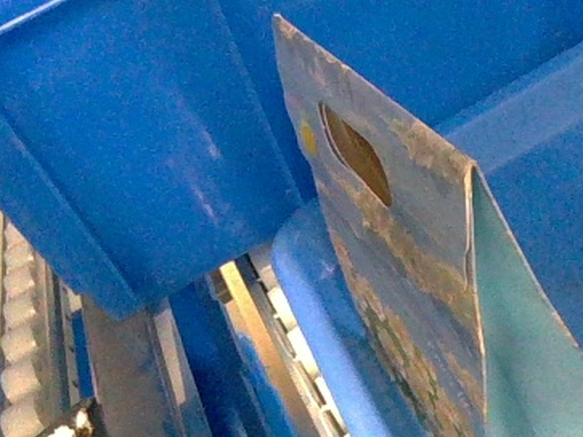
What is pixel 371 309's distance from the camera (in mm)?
260

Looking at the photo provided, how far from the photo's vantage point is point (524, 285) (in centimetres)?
13.8

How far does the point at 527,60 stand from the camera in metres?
0.355

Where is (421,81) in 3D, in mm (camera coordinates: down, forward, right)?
(-70, 338, 67)

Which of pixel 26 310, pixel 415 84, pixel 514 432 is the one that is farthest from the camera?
pixel 26 310

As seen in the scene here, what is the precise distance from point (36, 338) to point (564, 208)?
33.7cm

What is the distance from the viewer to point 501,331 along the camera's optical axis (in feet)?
0.483

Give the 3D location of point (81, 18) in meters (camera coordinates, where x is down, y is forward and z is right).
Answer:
(-0.077, 0.264, -0.081)

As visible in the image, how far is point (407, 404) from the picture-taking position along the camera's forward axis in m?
0.260

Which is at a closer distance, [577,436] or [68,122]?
[577,436]

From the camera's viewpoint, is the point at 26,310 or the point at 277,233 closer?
the point at 277,233

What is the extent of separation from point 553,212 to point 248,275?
0.559ft

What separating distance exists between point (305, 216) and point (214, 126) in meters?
0.070

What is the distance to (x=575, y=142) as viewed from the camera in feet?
1.134

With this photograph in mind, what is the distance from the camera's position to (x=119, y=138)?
295 millimetres

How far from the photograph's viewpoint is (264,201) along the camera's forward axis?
0.340 m

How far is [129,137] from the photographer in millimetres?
297

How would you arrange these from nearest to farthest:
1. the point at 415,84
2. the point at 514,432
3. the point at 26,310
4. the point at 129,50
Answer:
1. the point at 514,432
2. the point at 129,50
3. the point at 415,84
4. the point at 26,310

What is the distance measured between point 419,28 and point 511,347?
0.211 meters

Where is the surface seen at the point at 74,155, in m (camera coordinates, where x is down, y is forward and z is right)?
(-0.027, 0.293, -0.094)

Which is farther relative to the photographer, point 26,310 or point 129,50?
point 26,310

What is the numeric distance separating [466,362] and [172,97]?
7.44 inches

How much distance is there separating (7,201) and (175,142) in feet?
0.259
